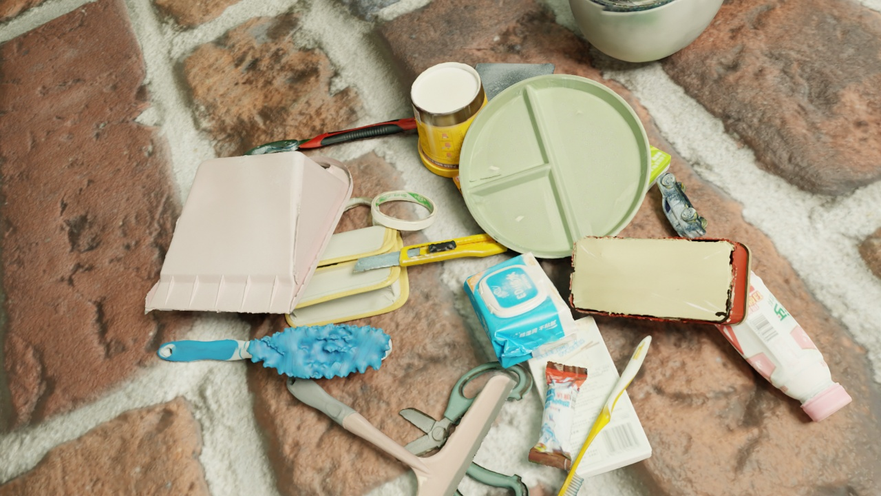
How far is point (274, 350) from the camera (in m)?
0.714
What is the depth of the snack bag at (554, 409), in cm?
63.4
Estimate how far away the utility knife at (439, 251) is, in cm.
76.1
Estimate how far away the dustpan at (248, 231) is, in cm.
83.2
